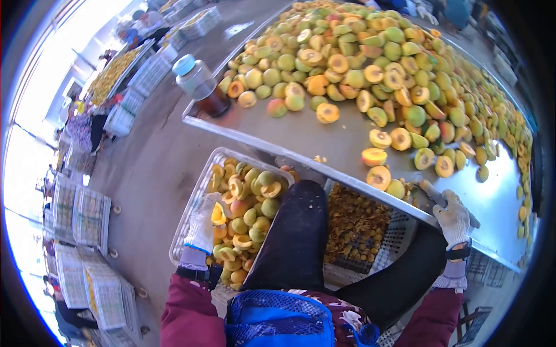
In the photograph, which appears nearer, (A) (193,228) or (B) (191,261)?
(B) (191,261)

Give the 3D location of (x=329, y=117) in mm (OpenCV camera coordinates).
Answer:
(154, -148, 447)

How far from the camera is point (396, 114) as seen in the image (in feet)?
1.374

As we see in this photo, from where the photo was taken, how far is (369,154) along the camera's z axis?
38.1 cm

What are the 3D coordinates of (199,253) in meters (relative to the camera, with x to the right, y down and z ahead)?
(-0.165, 0.185, 0.347)

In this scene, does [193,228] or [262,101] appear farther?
[262,101]

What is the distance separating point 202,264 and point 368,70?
0.655m

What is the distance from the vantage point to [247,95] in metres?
0.548

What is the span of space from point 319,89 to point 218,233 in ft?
1.956

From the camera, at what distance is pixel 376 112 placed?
1.290ft

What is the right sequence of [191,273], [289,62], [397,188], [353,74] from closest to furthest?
1. [191,273]
2. [397,188]
3. [353,74]
4. [289,62]

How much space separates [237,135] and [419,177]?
0.520 m

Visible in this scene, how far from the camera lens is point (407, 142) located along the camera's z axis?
362 millimetres

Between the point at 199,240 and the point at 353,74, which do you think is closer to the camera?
the point at 199,240

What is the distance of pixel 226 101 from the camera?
587 mm

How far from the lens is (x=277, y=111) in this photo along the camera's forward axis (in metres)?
0.511

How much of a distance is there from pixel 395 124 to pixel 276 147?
0.364 m

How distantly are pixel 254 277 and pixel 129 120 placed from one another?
215.4cm

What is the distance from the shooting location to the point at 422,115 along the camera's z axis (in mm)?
340

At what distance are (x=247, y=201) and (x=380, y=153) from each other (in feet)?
1.497

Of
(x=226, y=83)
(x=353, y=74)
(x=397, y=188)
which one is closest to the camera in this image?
(x=397, y=188)

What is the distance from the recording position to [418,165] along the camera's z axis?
0.352m

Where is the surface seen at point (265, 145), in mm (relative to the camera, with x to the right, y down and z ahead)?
(-19, -67, 446)
